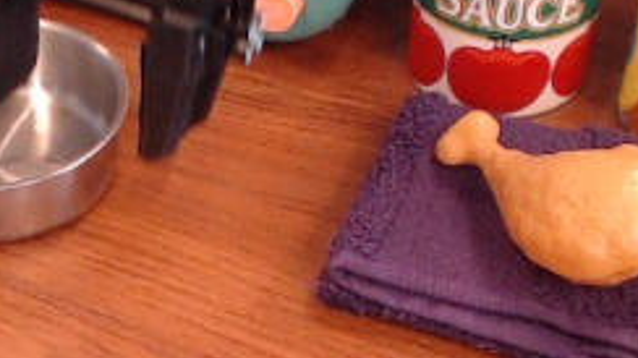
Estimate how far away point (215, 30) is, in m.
0.425
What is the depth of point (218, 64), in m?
0.449
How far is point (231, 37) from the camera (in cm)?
42.4
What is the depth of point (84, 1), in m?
0.442
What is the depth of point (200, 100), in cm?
45.9
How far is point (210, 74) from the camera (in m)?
0.453
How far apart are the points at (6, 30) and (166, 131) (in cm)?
6.2
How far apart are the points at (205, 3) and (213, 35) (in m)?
0.009
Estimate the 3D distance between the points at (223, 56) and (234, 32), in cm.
0.8
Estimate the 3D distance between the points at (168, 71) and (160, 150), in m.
0.027
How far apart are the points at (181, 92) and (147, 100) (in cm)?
1.2
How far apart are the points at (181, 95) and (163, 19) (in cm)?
2.2
